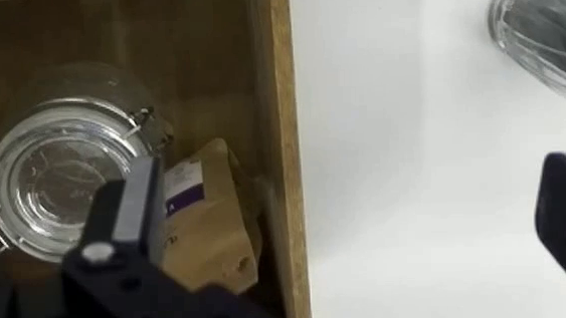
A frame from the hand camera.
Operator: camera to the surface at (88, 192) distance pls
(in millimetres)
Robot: 390mm
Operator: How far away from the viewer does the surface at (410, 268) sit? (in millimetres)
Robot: 574mm
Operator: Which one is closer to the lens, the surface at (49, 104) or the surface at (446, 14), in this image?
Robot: The surface at (49, 104)
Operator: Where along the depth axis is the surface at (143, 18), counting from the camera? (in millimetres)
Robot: 453mm
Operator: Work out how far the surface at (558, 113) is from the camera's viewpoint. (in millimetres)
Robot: 538mm
